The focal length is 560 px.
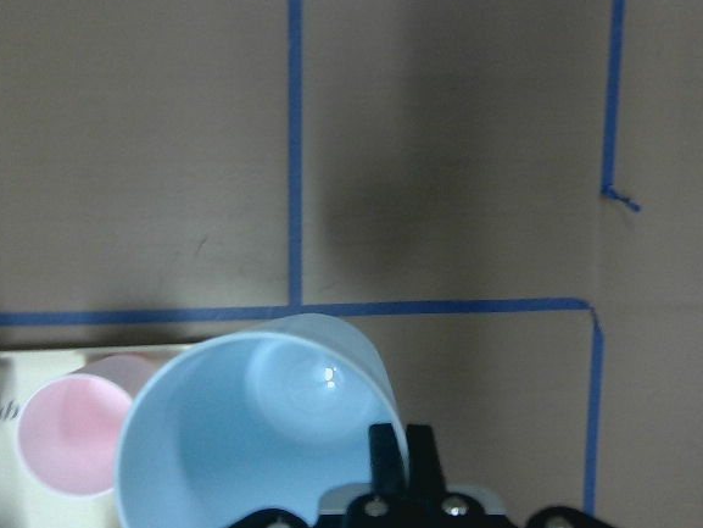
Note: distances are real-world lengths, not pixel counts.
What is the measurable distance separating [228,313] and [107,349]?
0.089m

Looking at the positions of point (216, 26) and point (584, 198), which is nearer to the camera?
point (216, 26)

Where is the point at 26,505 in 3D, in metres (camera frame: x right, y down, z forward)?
(-0.245, 0.182, 0.433)

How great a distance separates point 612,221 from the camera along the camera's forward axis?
0.436 m

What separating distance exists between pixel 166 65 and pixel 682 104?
1.277 ft

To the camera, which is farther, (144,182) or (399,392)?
(399,392)

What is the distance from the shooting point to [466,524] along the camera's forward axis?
108 mm

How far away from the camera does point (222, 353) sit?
0.205 meters

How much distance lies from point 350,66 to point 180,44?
122mm

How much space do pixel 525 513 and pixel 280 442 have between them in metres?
0.323

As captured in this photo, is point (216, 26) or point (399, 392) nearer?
point (216, 26)

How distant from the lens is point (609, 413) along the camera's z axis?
45.5cm

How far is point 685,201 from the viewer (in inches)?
17.21

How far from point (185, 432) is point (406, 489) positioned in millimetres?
95

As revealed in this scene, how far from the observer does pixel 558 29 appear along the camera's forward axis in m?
0.416

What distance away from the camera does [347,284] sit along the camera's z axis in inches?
16.98

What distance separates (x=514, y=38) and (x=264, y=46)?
0.184 metres

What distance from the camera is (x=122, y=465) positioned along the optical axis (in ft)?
0.539

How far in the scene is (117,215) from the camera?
16.40 inches

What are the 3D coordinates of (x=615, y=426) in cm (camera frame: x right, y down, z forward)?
(21.5, 13.2, 45.6)

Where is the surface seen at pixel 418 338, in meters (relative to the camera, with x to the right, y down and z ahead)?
(0.052, 0.058, 0.439)
